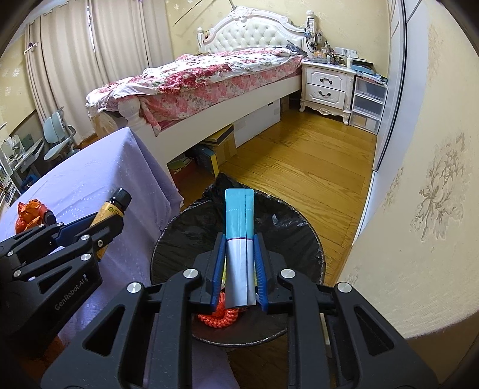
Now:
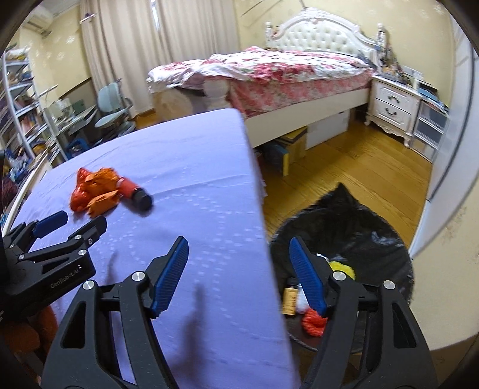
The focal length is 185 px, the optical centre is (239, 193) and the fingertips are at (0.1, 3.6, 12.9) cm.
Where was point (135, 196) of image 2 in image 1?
[44, 218]
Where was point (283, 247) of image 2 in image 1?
[167, 246]
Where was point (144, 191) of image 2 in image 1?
[52, 213]
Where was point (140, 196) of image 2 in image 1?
[46, 217]
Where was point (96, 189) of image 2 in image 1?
[28, 217]
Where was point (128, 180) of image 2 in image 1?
[43, 206]
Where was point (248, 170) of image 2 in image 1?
[109, 182]
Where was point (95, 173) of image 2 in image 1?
[26, 204]
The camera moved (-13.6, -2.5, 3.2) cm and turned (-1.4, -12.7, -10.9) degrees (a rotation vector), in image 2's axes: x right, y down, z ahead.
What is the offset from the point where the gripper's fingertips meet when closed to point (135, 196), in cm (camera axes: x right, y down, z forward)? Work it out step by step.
Same point in image 1: (44, 218)
Lens distortion: too large to triangulate
Depth by eye ≈ 18.5 cm
Right of the camera ≈ -11.8 cm
Down from the camera ≈ 0.4 cm
From the fingertips = (right, down, depth) - fingertips = (-11.8, 0.4, 18.5) - (0.1, 3.6, 12.9) = (-11.9, -3.2, 5.6) cm
Between the fingers? no
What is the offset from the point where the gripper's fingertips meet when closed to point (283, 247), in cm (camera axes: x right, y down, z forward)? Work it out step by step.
Same point in image 1: (167, 246)
Lens distortion: too large to triangulate
Depth by eye ≈ 29.5 cm
Right of the camera ≈ 7.3 cm
Down from the camera ≈ 9.1 cm
From the fingertips = (right, down, depth) - fingertips = (7.3, 9.1, 29.5) - (0.1, 3.6, 12.9) = (7.2, 5.5, 16.6) cm
Between the fingers? no
